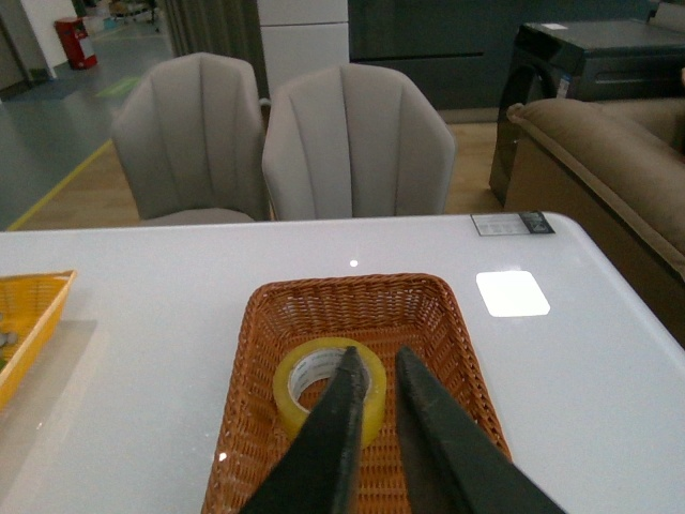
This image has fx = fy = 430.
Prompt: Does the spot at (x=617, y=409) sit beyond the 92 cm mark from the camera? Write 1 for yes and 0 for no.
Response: 0

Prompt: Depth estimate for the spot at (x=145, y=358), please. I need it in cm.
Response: It's 54.2 cm away.

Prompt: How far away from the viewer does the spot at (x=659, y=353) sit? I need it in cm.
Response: Looks like 52.9 cm.

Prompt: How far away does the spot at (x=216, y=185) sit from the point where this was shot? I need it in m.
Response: It's 1.401 m away.

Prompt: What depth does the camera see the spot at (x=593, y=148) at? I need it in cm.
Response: Around 117.8 cm.

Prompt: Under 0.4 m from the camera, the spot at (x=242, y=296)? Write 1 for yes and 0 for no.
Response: 0

